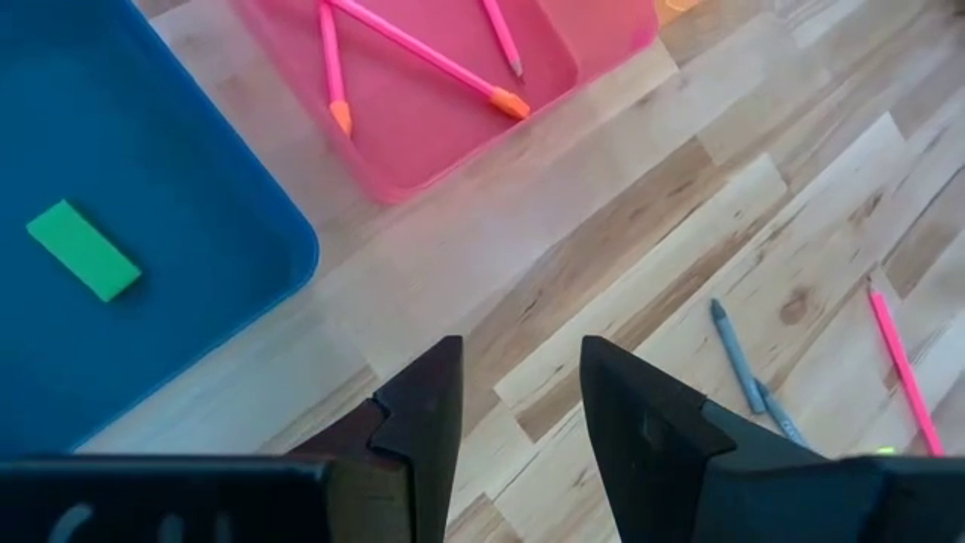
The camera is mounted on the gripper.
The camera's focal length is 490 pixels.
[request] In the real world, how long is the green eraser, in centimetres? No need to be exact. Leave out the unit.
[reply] 5
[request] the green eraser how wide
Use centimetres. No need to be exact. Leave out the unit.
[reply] 2
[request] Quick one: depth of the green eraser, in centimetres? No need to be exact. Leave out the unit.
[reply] 22
